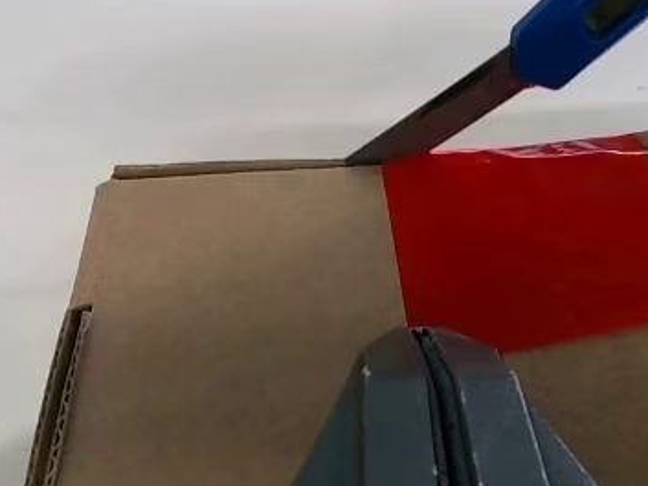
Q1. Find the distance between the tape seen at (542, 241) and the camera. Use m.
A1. The camera is 0.119 metres from the tape seen at (542, 241).

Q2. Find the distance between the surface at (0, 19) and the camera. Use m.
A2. The camera is 0.273 metres from the surface at (0, 19).

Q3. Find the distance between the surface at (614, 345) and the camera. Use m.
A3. The camera is 0.104 metres from the surface at (614, 345).

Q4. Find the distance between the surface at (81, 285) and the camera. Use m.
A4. The camera is 0.121 metres from the surface at (81, 285).

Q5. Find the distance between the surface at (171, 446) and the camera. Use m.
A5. The camera is 0.098 metres from the surface at (171, 446).

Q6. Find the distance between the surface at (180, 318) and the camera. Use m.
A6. The camera is 0.112 metres from the surface at (180, 318).

